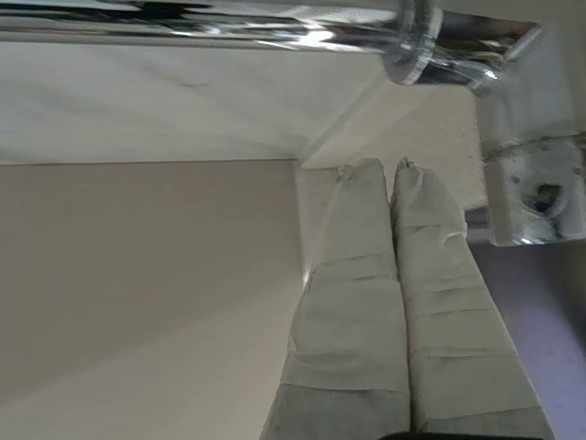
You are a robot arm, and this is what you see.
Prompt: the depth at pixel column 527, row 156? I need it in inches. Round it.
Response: approximately 7in

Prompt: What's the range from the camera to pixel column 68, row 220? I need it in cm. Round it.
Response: approximately 56cm

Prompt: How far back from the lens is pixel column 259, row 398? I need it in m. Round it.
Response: approximately 0.58m

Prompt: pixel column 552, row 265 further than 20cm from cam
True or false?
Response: true

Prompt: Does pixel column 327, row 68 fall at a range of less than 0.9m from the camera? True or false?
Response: true

